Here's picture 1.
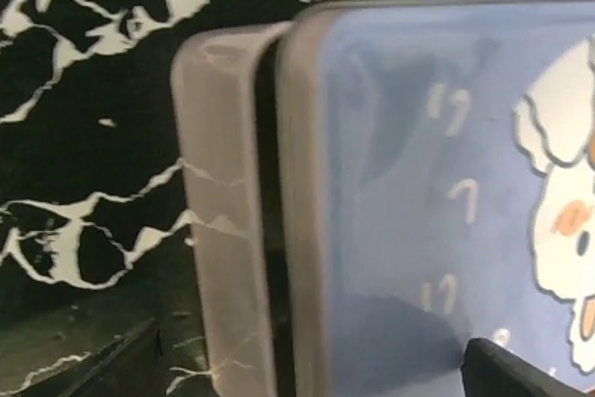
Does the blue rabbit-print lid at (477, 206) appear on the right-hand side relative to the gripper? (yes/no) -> Yes
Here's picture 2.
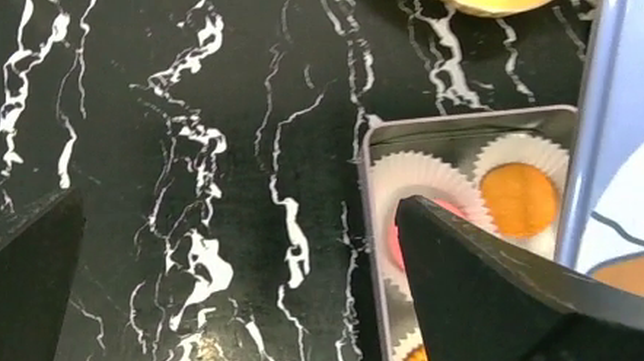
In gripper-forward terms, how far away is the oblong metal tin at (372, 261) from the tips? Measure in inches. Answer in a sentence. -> Counting only the direction the gripper points, the oblong metal tin at (372, 261) is ahead of the jaw tips by 2.5 in.
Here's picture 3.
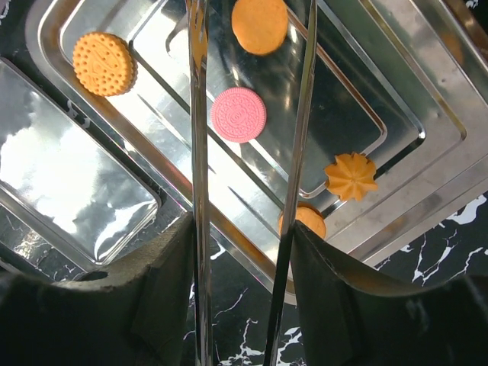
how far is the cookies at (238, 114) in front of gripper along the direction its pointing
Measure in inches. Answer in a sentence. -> The axial distance from the jaws to the cookies at (238, 114) is 4.6 in.
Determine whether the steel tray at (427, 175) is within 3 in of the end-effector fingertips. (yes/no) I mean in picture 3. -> No
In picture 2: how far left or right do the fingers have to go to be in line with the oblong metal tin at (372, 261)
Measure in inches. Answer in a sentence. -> The left/right displacement of the oblong metal tin at (372, 261) relative to the tool tip is 2.6 in right.
